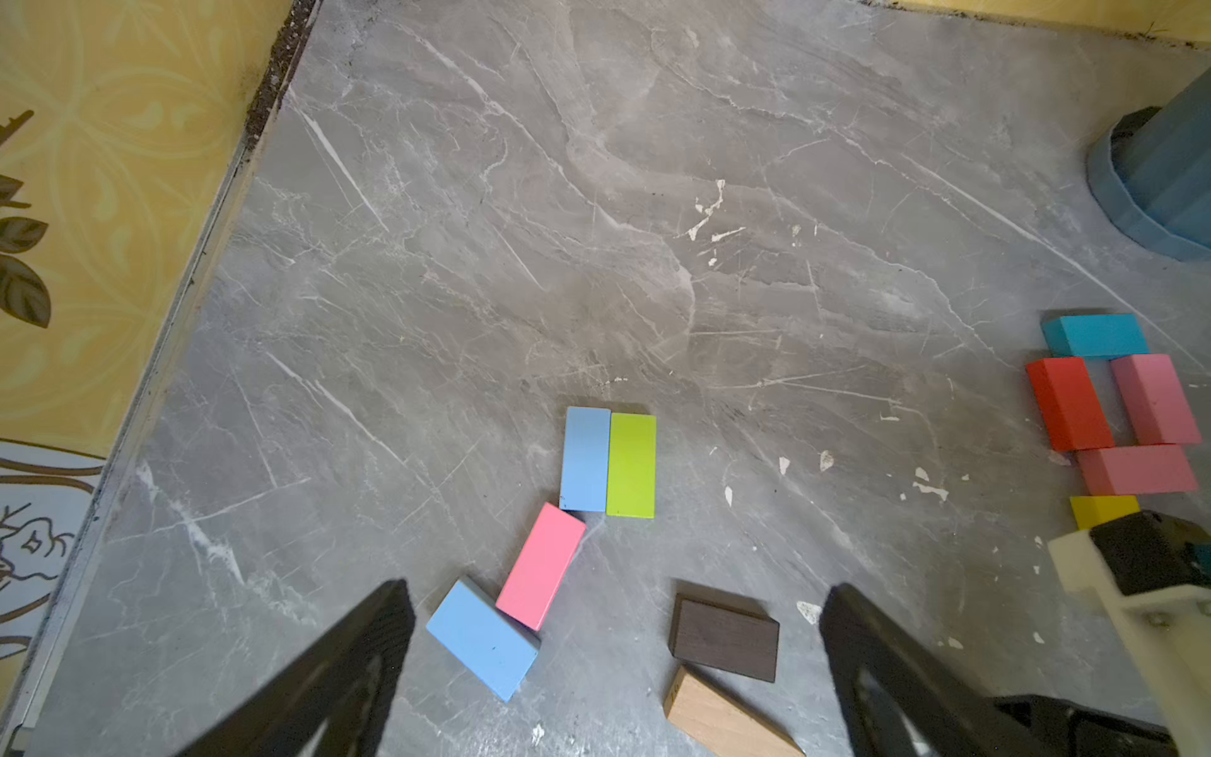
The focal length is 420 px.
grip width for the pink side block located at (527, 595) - 0.028 metres
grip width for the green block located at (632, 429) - 0.029 metres
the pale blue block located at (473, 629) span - 0.060 metres
